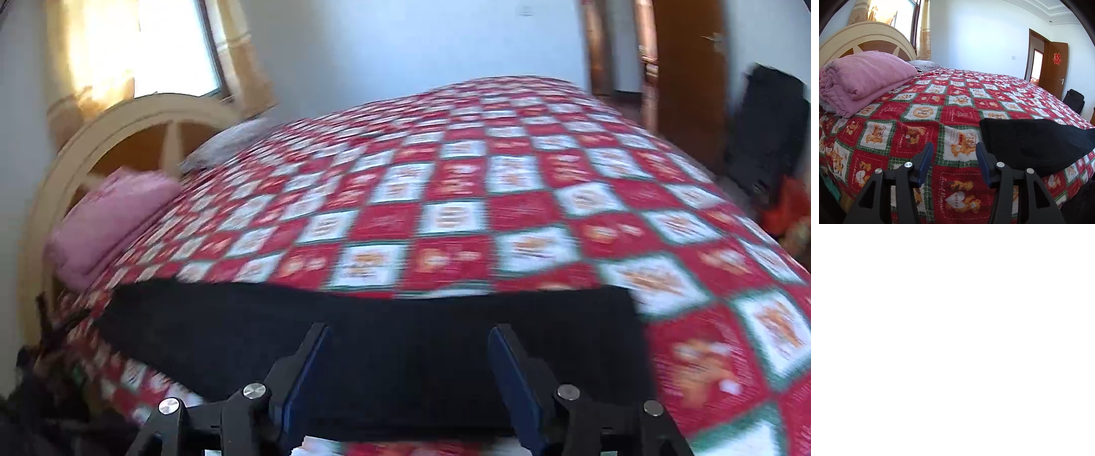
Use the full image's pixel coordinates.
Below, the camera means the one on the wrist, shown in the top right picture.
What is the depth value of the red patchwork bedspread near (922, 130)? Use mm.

193

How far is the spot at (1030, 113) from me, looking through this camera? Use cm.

31.0

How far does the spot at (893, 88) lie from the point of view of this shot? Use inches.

16.1

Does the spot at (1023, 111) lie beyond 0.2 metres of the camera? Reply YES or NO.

YES.

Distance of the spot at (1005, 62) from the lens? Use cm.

202.9

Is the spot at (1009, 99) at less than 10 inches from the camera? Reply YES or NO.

NO.

